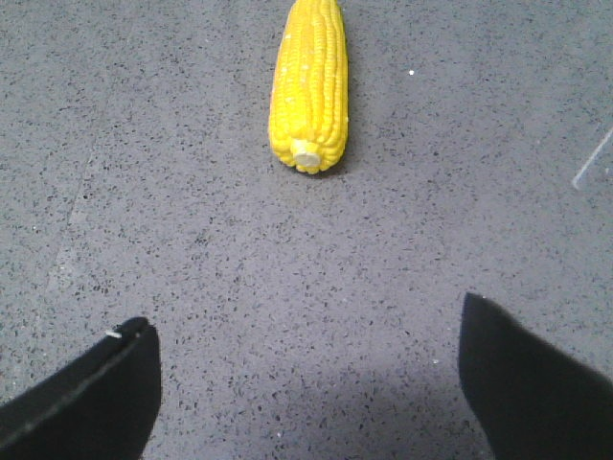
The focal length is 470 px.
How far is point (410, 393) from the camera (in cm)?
24.4
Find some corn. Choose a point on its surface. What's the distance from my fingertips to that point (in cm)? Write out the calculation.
Where the fingertips would meet: pixel (315, 348), depth ≈ 11.7 cm
Corn: pixel (309, 122), depth ≈ 28.3 cm
Ahead = object depth - fingertip depth = 28.3 - 11.7 = 16.6 cm
Right of the fingertips ≈ 0.1 cm
Down from the fingertips ≈ -9.0 cm
Distance = √(ahead² + right² + down²) = √(16.6² + 0.1² + (-9.0)²) = 18.9 cm
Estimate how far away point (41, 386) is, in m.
0.083
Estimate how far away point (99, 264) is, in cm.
28.0
